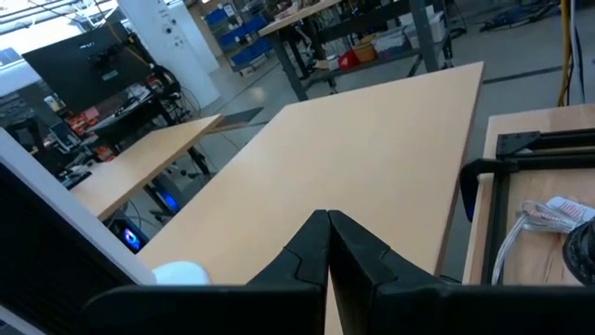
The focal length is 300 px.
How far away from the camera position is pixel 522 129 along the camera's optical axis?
540 millimetres

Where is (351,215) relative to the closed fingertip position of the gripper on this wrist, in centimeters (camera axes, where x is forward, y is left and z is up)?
(44.3, -8.4, -6.3)

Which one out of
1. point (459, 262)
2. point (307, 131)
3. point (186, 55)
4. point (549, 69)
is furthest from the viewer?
point (186, 55)

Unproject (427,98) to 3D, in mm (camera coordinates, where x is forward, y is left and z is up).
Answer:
(788, -334, 190)

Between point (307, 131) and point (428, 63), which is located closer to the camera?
point (307, 131)

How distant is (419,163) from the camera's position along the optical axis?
0.59 metres

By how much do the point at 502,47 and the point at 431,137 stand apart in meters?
2.60

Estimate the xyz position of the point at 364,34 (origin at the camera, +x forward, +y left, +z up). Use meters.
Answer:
(2.697, -0.581, 1.219)

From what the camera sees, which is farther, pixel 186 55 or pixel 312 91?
pixel 186 55

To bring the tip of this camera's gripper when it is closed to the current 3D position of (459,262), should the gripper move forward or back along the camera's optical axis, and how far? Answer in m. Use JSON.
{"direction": "forward", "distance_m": 0.300}

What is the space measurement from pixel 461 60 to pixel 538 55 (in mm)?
610

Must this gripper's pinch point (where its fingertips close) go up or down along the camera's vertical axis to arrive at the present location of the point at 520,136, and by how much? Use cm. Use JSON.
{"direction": "up", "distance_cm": 7.7}

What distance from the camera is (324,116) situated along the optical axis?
38.73 inches

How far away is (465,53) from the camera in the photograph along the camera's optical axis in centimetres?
278.7

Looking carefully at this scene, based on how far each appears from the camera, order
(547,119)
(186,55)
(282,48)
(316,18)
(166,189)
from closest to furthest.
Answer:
(547,119), (166,189), (282,48), (316,18), (186,55)

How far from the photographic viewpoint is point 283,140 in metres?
0.98

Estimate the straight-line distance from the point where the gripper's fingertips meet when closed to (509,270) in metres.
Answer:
0.37

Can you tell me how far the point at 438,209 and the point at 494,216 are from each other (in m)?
0.08

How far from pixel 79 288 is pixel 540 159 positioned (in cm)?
69.7

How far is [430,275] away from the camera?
0.06 metres

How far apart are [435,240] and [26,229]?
1.765 ft

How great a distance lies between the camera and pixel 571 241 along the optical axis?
6.48 inches

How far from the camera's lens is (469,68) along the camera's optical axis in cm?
82.1

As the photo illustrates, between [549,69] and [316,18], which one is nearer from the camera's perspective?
[549,69]

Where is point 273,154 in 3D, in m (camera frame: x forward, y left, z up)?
(0.917, 0.080, 0.047)

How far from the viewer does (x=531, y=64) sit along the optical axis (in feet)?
7.03

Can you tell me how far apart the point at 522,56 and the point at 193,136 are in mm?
2493
